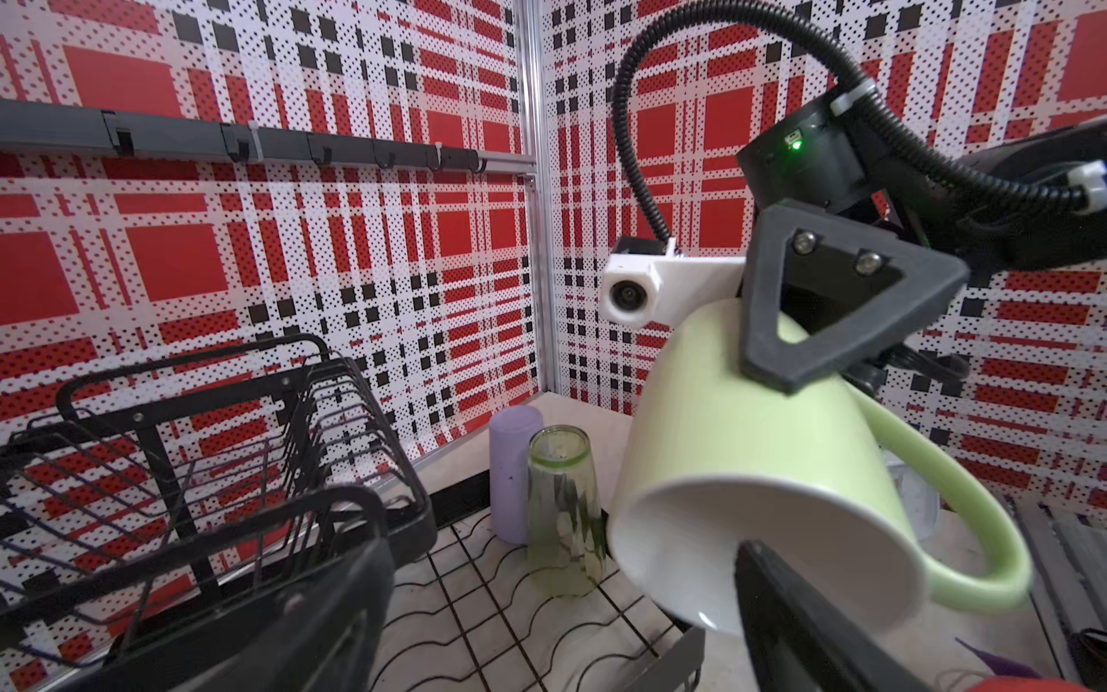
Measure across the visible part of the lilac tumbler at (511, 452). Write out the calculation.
Real size ≈ 14.8 cm
Edge pixels: (499, 538), (519, 406)
Apparent size = √((519 - 499)² + (538 - 406)²) = 134 px
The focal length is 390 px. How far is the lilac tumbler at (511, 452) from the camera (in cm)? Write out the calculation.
Distance = focal length × real size / apparent size = 390 × 14.8 / 134 = 43.1 cm
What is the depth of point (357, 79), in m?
0.515
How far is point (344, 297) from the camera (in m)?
0.560
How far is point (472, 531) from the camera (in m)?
0.478
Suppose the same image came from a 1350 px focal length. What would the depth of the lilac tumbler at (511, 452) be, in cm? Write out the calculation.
Distance = focal length × real size / apparent size = 1350 × 14.8 / 134 = 149.1 cm
